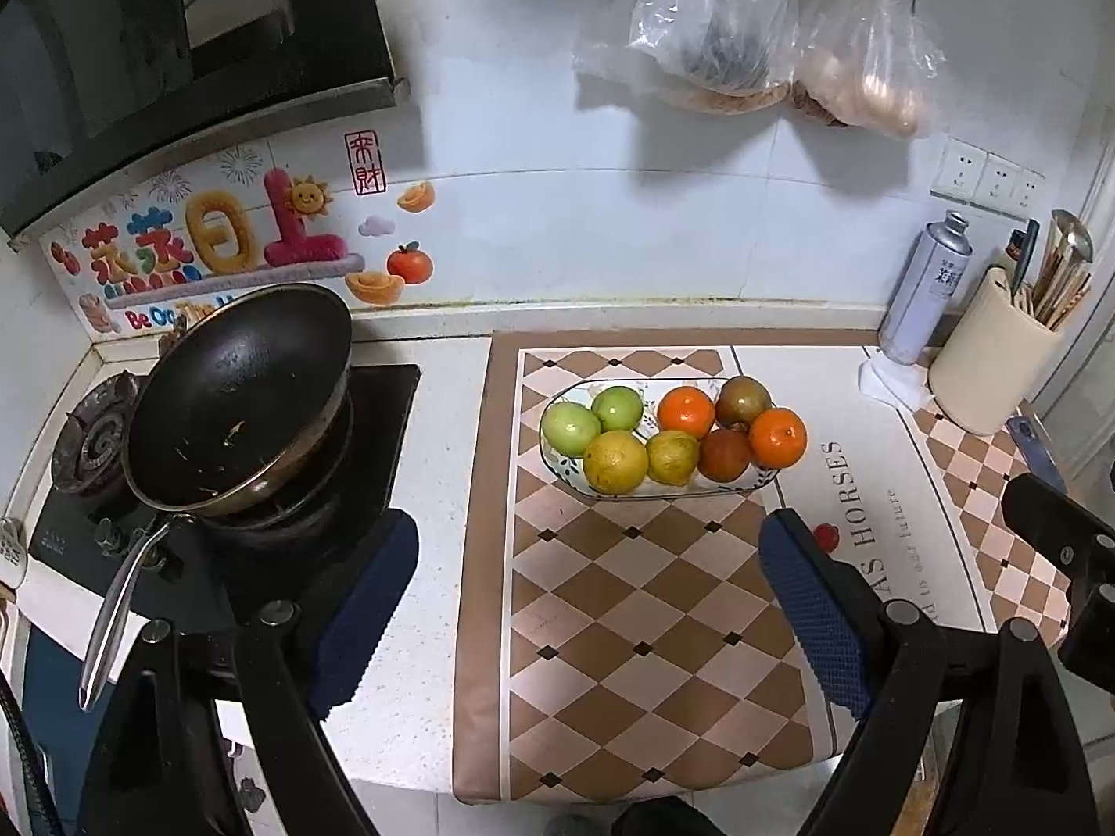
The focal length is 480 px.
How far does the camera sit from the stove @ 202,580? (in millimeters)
Roughly 372 millimeters.
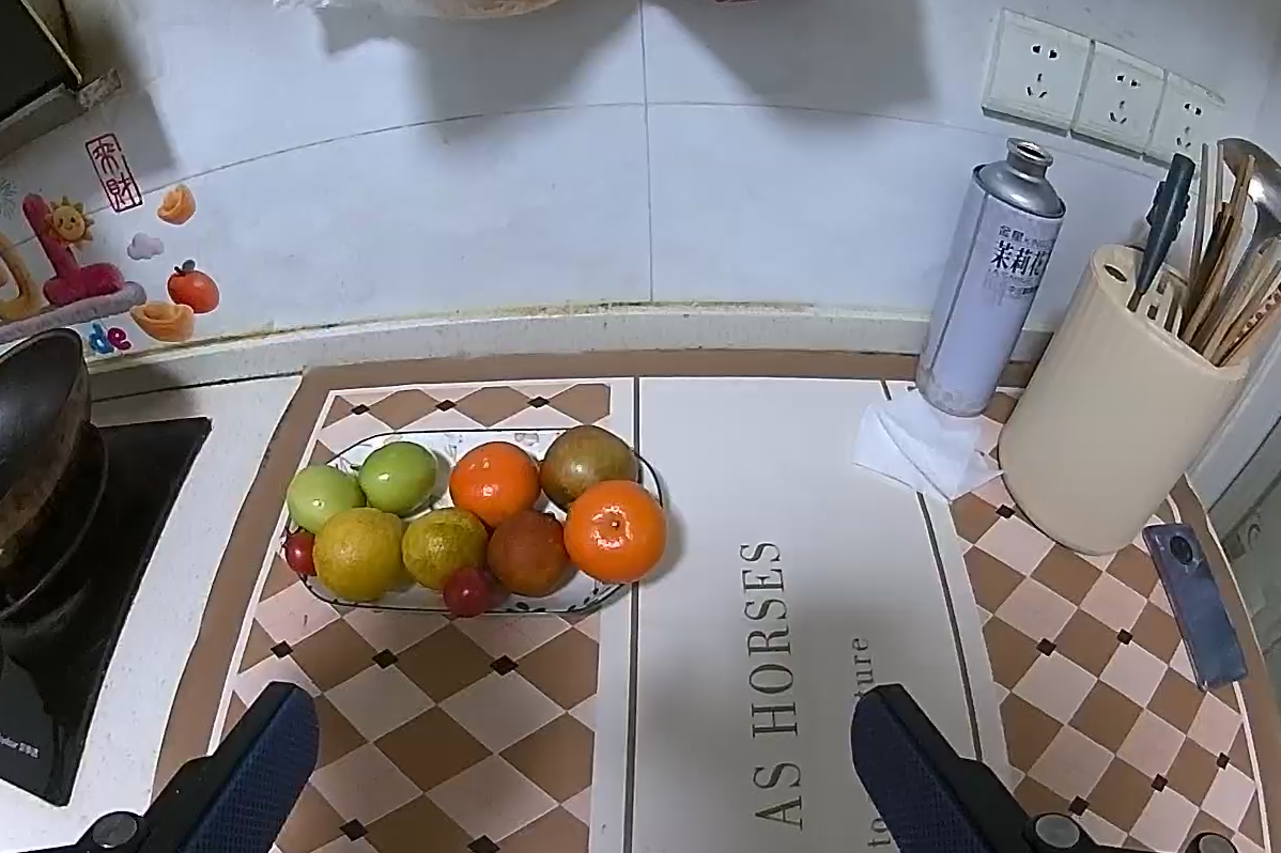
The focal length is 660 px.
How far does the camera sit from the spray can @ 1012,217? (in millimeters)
Roughly 364 millimeters.
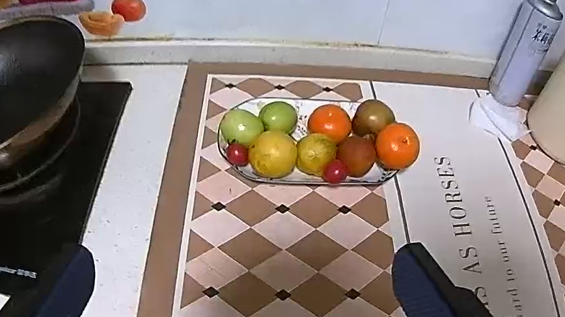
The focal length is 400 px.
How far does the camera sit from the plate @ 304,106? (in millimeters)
Roughly 614 millimeters.
